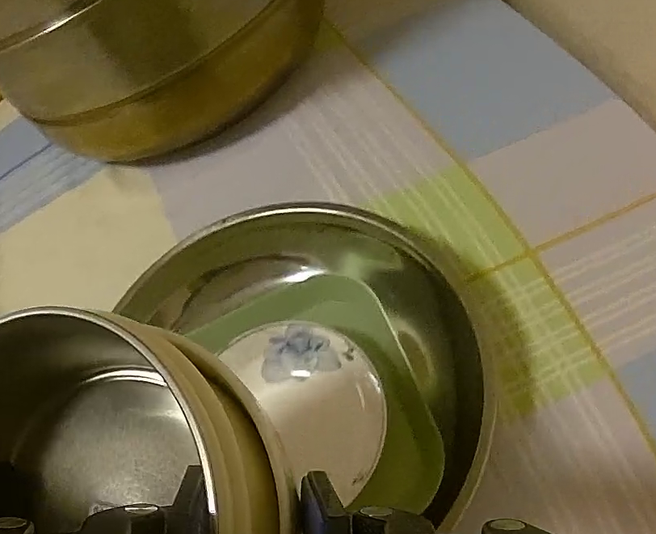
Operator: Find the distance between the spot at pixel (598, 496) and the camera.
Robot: Roughly 0.240m.
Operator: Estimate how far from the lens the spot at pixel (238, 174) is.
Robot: Its depth is about 0.400m.
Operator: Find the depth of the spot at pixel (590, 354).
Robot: 0.275m.
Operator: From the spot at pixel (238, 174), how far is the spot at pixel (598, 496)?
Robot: Close to 0.293m.
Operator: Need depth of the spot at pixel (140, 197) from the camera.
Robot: About 0.417m from the camera.
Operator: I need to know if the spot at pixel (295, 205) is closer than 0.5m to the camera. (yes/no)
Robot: Yes
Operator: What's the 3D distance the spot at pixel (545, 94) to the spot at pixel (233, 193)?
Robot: They're about 0.216m apart.
